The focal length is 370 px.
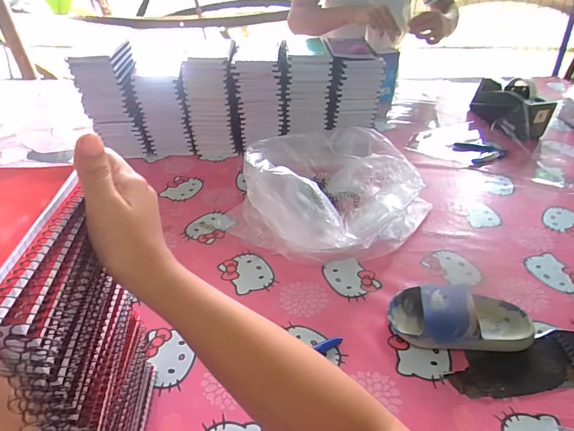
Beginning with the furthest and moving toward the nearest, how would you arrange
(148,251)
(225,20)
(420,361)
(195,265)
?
(225,20)
(195,265)
(420,361)
(148,251)

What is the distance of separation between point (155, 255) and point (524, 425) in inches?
16.58

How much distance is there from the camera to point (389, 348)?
0.474m

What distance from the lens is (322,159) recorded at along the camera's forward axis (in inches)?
28.73

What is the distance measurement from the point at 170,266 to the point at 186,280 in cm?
1.6

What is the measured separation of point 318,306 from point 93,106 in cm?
60.9

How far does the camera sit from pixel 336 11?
112.3cm

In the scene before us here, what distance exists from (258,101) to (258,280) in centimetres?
39.5

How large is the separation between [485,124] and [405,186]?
56.6 centimetres

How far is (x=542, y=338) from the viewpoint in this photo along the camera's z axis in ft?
1.635

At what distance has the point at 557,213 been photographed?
0.694 m

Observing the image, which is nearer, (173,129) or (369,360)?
(369,360)

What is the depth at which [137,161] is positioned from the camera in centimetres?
83.9

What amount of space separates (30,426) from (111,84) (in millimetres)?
679

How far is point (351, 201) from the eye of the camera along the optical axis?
0.711m

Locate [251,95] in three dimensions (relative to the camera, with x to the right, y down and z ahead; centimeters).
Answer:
(-7.2, -24.6, 76.5)

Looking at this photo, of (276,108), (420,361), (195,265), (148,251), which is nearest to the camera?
(148,251)

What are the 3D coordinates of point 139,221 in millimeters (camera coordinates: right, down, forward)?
(-107, 4, 270)

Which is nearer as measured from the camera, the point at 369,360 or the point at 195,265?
the point at 369,360

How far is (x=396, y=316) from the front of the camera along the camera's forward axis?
1.631 feet

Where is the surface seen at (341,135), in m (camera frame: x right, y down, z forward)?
(0.105, -0.155, 0.723)

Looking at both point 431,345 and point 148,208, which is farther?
point 431,345

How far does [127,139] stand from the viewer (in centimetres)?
82.5
